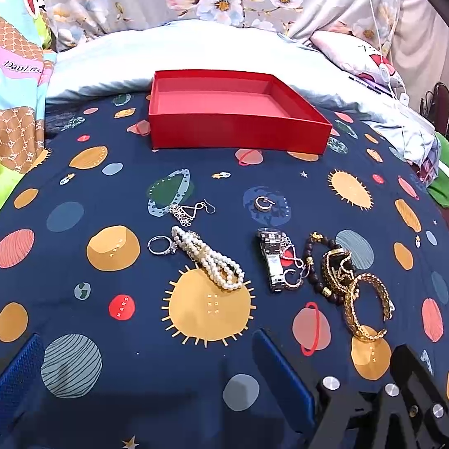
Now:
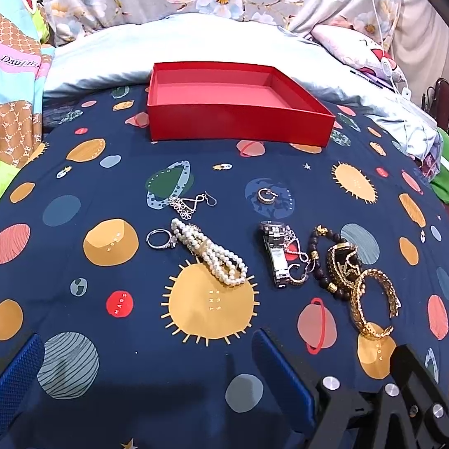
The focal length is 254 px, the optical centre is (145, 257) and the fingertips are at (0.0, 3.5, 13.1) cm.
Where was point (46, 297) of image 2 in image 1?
[51, 300]
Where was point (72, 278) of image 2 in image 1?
[76, 282]
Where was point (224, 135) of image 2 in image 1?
[223, 144]
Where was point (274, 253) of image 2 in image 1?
[270, 259]
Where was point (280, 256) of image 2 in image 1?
[276, 261]
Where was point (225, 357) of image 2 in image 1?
[222, 358]
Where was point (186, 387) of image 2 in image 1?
[184, 386]
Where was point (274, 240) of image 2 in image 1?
[270, 246]
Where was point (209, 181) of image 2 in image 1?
[209, 189]
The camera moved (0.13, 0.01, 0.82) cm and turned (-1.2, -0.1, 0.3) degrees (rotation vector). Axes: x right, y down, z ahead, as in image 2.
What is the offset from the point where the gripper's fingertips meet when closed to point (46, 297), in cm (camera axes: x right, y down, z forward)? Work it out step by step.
Match in image 1: (51, 300)
Lens distortion: small
With the camera's turn undone = (51, 300) rotated by (1.2, 0.1, -0.3) degrees = (52, 295)
Parallax in x = 52 - 46 = 6 px, too small to triangulate
Depth by eye ~ 18.6 cm
Right of the camera ~ -7.7 cm
Down from the camera ~ 3.1 cm
From the fingertips = (right, down, depth) - fingertips = (-7.7, 3.1, 18.6) - (0.0, 3.5, 13.1) = (-7.7, -0.4, 5.5) cm
Between the fingers? no
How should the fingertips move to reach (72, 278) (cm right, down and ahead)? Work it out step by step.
Match in image 1: (76, 282)
Lens distortion: small
With the camera's turn undone = (76, 282) rotated by (1.2, 0.1, -0.3) degrees = (77, 277)
Parallax in x = 77 - 72 = 5 px, too small to triangulate
Depth by eye ~ 19.2 cm
Right of the camera ~ -5.7 cm
Down from the camera ~ 1.7 cm
From the fingertips = (right, down, depth) - fingertips = (-5.7, 1.7, 19.2) - (0.0, 3.5, 13.1) = (-5.7, -1.8, 6.1) cm
Between the fingers? no
